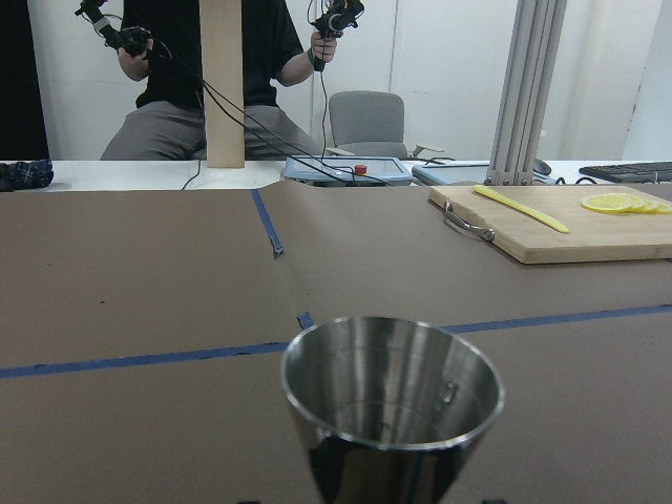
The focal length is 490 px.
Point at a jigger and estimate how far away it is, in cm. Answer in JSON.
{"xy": [395, 399], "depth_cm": 13.0}
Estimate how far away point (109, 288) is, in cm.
39.0
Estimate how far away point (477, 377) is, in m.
0.11
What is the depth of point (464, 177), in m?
1.16
